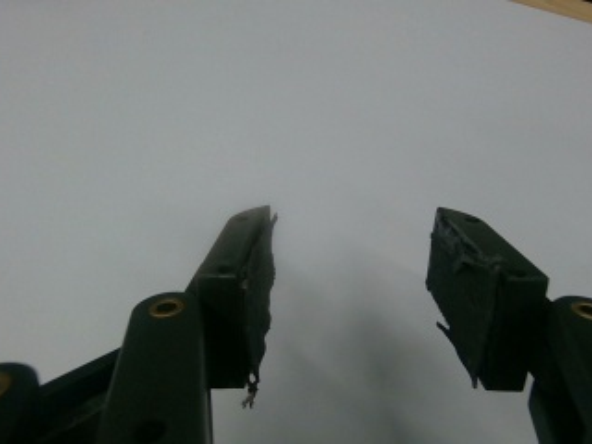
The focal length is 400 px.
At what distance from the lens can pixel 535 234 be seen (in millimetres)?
184

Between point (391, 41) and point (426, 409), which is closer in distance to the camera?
point (426, 409)

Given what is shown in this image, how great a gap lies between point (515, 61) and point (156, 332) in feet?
0.976

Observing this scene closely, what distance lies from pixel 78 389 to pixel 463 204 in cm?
17.8

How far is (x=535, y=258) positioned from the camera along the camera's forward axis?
17.6 cm

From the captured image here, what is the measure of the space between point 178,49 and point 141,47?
0.024 m

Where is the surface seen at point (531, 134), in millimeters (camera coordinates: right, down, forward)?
(136, -51, 226)

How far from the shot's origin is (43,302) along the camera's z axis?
15.6 cm

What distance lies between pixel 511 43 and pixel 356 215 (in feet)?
0.675

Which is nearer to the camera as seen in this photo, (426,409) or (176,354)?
(176,354)

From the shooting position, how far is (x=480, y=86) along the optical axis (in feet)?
0.822

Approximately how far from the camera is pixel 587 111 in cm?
24.1

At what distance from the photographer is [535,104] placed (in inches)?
9.54

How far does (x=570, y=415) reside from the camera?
0.196ft

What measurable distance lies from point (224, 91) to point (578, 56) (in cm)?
25.1

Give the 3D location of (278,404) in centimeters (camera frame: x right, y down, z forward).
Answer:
(-0.6, 6.2, 13.6)

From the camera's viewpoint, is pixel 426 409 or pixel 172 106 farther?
pixel 172 106

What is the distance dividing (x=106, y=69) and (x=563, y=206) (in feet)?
0.878

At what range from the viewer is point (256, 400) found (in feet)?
0.450

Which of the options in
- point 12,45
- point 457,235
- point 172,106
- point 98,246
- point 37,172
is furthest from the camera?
point 12,45

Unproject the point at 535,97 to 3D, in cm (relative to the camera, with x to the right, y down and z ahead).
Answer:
(15.1, -7.9, 24.7)

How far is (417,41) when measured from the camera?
0.916 ft

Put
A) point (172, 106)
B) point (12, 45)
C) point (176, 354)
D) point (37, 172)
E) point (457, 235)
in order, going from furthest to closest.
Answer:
point (12, 45) → point (172, 106) → point (37, 172) → point (457, 235) → point (176, 354)
